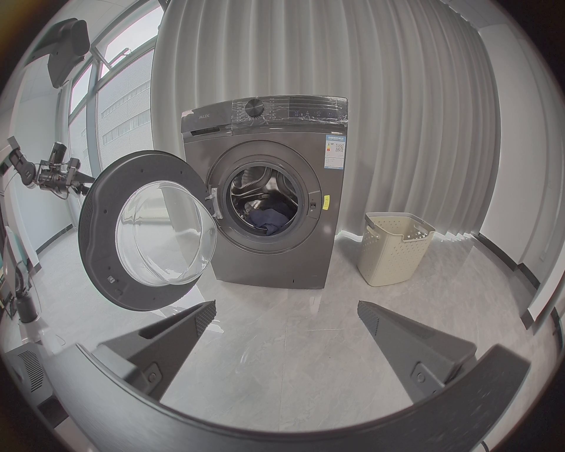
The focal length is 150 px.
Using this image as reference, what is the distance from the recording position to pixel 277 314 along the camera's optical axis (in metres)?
0.633

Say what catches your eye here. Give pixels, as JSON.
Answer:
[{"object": "machine", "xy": [270, 194]}]

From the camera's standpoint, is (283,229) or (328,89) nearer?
(283,229)

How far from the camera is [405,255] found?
631 mm

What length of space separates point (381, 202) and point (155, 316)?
5.252 feet

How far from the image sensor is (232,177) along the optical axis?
20.52 inches

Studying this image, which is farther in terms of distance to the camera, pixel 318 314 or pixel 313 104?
pixel 318 314

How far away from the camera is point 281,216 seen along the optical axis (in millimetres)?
651

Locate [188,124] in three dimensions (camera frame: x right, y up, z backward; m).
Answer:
(-0.336, 0.361, -0.429)

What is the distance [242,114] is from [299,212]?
1.279 feet

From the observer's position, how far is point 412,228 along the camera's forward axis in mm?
770

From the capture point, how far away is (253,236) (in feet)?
2.077

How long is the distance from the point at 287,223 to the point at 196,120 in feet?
1.736

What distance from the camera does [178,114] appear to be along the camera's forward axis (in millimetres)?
811

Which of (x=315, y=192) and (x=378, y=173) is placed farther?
(x=378, y=173)

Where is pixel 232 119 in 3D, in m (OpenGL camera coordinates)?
(-0.163, 0.340, -0.418)

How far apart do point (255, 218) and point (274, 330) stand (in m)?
0.486

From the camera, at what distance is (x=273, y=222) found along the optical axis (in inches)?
24.75
